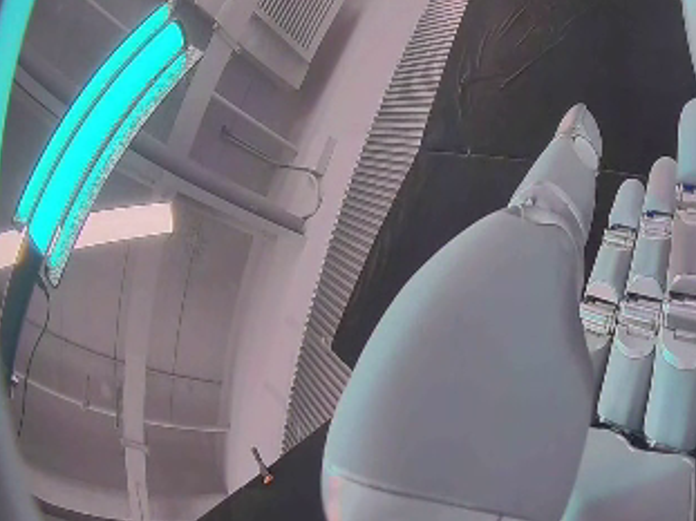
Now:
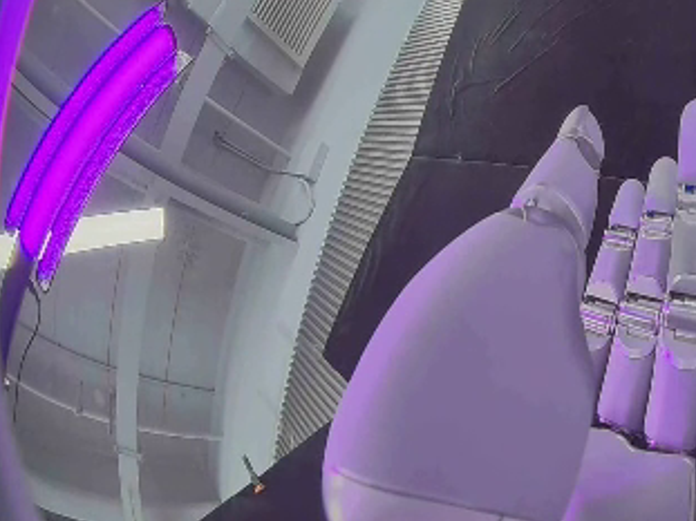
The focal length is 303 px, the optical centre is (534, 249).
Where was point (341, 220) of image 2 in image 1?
[348, 213]
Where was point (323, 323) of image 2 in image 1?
[331, 315]
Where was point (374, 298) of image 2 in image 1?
[382, 291]
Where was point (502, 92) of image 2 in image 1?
[509, 87]
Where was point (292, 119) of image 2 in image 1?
[298, 113]
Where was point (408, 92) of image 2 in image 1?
[415, 87]
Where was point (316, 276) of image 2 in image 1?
[324, 269]
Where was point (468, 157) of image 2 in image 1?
[475, 151]
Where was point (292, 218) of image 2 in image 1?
[299, 211]
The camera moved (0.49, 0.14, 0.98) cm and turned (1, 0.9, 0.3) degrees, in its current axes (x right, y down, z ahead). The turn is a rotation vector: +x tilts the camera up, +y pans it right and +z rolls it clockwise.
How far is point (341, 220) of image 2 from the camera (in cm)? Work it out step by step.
In image 1: (348, 213)
Lens distortion: too large to triangulate
Depth by eye ≈ 125.9 cm
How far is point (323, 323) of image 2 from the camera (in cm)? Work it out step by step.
In image 1: (331, 315)
Lens distortion: too large to triangulate
Depth by eye ≈ 113.1 cm
